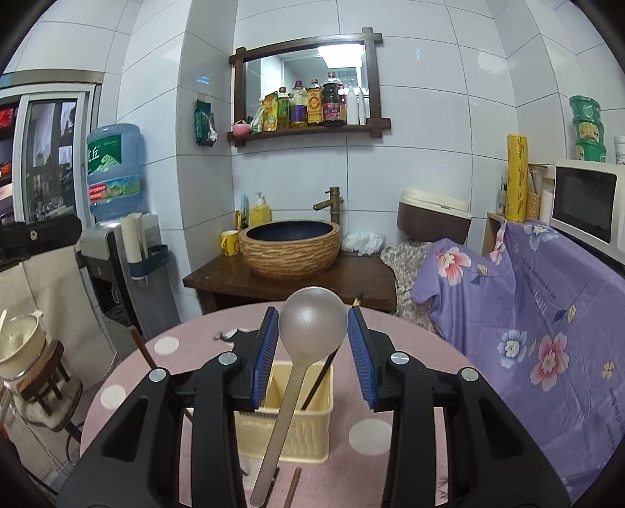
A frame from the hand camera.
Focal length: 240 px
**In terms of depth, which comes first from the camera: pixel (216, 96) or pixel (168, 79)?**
Pixel (168, 79).

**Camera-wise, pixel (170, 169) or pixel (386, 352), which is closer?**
Pixel (386, 352).

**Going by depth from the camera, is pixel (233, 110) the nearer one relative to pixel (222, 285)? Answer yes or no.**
No.

